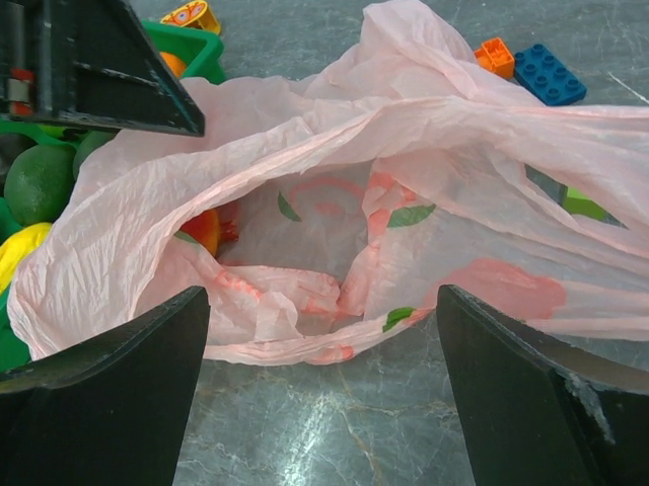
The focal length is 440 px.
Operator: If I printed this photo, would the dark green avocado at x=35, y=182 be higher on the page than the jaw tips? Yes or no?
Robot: Yes.
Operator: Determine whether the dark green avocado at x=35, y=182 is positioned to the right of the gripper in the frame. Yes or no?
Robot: no
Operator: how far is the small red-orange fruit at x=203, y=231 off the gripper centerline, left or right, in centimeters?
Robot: Just about 8.8 cm left.
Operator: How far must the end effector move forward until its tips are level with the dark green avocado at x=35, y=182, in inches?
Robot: 8.2 in or so.
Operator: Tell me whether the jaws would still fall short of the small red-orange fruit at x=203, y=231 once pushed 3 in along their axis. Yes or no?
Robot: yes
